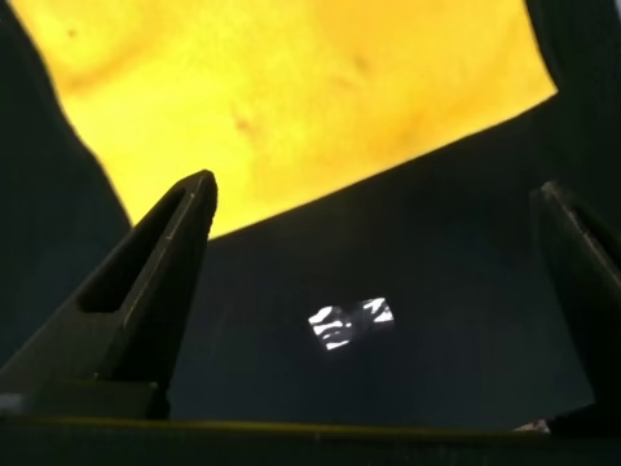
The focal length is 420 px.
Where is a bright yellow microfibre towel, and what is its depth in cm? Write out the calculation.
Location: (291, 95)
Opposite edges: (69, 118), (507, 118)
Size in the image = 507 - 69 = 438 px
Actual size ~ 28.9 cm
Distance = focal length * actual size / size in the image = 420 * 28.9 / 438 = 27.7 cm
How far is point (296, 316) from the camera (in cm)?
32.0
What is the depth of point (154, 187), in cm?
29.5
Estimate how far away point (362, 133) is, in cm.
26.5
